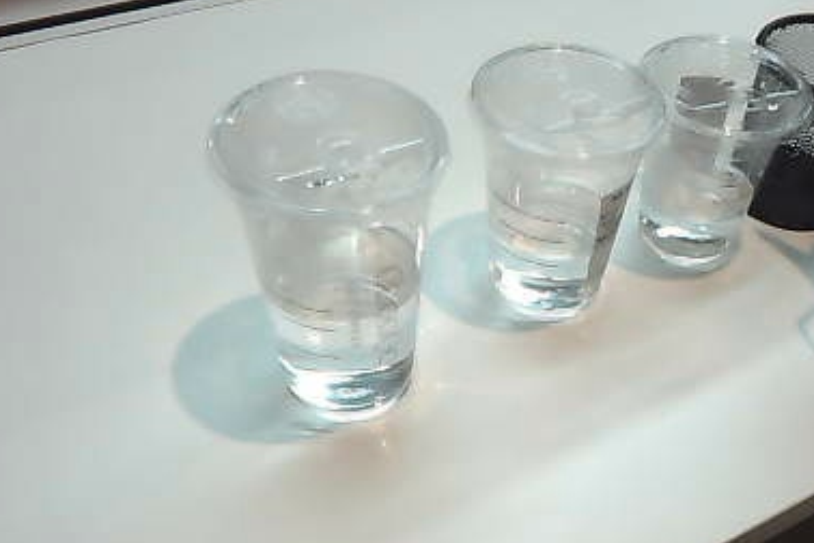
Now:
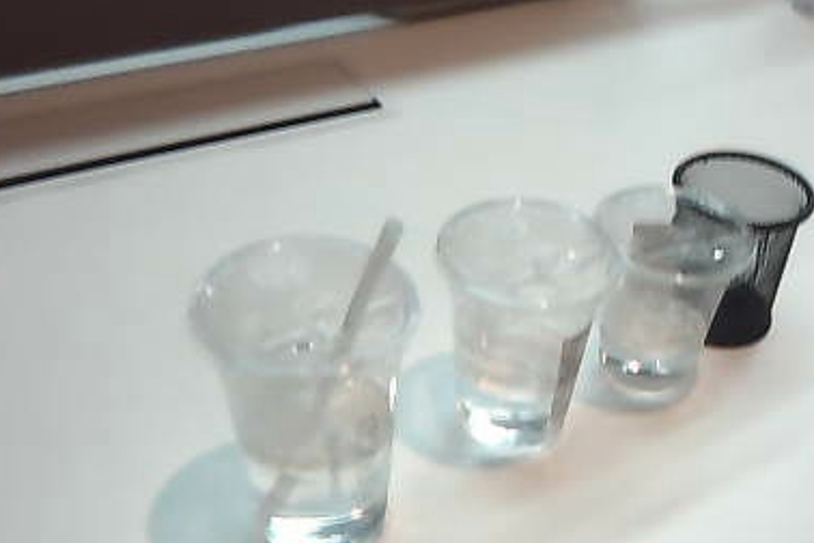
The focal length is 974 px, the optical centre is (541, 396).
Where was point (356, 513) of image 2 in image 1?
[382, 369]
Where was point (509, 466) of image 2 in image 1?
[541, 329]
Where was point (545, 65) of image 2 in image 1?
out of view
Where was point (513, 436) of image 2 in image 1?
[546, 298]
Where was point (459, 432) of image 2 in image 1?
[491, 294]
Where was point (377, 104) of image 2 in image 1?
out of view
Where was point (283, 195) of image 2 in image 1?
[309, 45]
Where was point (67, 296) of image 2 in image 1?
[88, 143]
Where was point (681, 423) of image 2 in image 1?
[719, 291]
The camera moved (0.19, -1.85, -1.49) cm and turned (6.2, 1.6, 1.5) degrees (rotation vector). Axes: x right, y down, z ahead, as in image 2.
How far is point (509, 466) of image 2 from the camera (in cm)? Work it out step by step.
Same point in image 1: (541, 329)
Lens distortion: small
Corrected for the turn = (541, 329) rotated by (-6.2, -1.6, -1.5) degrees = (513, 435)
Shift in y = 435 - 466 = -31 px
Pixels from centre = 435 - 396 = 39 px
Depth = (focal length * move down - pixels from centre * move ahead) / shift = (974 * (-1.85) - 39 * (-1.49)) / (-31) = (-1801.9 - (-58.11)) / (-31) = -1743.79 / (-31) = 56.3 cm
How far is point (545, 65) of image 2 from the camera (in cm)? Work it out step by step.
Same point in image 1: out of view, so can't triangulate
Depth by eye ≈ 95.0 cm
